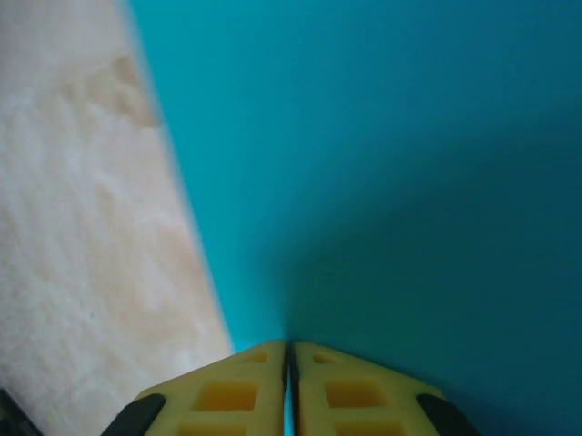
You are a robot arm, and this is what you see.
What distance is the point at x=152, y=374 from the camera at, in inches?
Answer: 5.9 in
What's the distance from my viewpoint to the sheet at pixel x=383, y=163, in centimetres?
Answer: 6.4 cm
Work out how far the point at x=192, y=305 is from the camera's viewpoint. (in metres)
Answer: 0.115 m
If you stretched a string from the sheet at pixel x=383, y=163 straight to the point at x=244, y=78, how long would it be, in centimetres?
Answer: 3.6 cm
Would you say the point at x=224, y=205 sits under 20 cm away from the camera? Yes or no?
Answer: yes
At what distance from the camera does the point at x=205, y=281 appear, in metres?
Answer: 0.107 m
